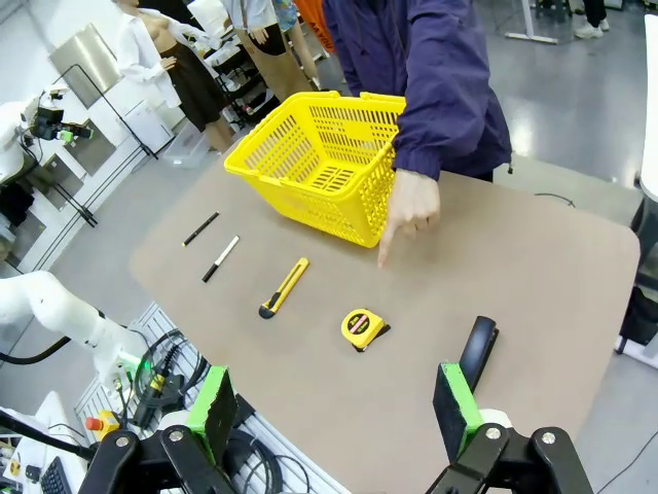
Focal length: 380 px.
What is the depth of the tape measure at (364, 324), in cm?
59.9
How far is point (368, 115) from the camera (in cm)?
71.7
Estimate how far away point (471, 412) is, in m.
0.105
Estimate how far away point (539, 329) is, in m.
0.495
